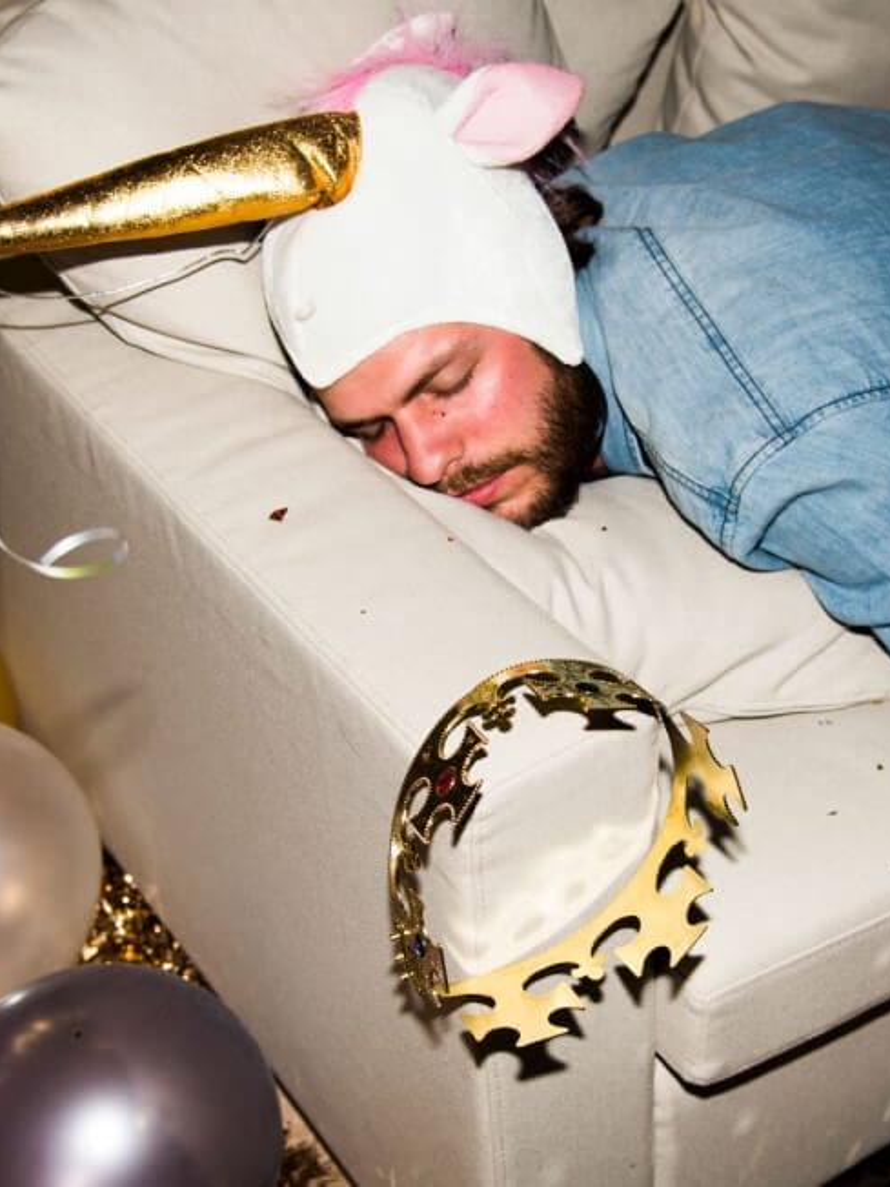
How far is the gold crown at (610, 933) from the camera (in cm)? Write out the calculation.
Opposite edges: (547, 658), (547, 1043)
Real size ≈ 27.0 cm
Apparent size = 1043 - 658 = 385 px
Focal length ≈ 1600 px
Distance = focal length × real size / apparent size = 1600 × 27.0 / 385 = 112.2 cm
